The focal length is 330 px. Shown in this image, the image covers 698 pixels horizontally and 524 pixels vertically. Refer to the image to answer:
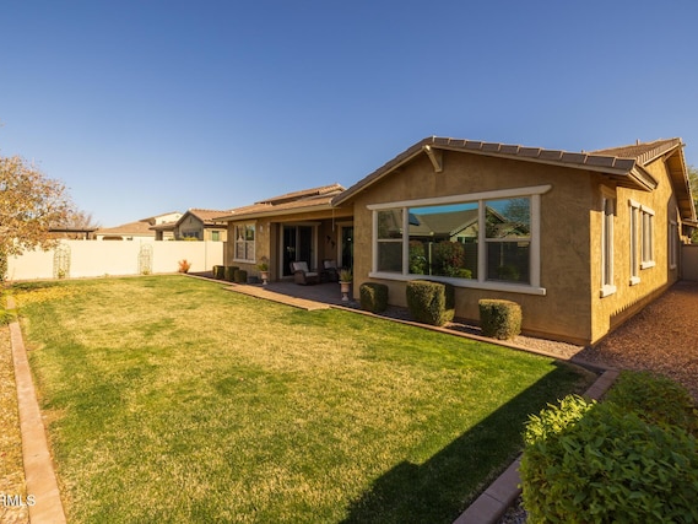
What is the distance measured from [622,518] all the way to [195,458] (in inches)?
125

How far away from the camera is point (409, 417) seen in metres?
3.87

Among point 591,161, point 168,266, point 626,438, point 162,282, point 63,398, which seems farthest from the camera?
point 168,266

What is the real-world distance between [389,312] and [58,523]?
796 centimetres

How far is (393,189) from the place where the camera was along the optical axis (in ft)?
31.9

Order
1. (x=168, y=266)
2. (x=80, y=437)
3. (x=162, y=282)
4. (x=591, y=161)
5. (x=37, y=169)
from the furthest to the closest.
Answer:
(x=168, y=266) > (x=162, y=282) > (x=37, y=169) > (x=591, y=161) > (x=80, y=437)

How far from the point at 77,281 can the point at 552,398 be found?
818 inches

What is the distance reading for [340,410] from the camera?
4046 millimetres

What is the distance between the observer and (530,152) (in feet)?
21.7

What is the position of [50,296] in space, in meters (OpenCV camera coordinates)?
(-11.15, 1.28, 12.21)

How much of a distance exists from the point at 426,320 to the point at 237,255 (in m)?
12.8

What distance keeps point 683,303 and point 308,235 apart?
568 inches

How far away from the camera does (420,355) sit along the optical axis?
19.8 ft

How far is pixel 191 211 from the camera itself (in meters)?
28.0

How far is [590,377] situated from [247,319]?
23.7ft

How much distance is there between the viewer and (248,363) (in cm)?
554

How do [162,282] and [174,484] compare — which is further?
[162,282]

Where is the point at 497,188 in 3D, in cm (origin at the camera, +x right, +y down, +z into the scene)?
(328, -163, 751)

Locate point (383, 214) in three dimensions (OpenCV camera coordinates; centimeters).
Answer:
(101, -144, 1008)

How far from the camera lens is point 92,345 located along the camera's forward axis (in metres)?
6.39

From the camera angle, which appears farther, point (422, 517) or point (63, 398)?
point (63, 398)

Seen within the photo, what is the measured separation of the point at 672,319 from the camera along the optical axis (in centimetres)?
902

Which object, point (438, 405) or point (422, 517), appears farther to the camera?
point (438, 405)
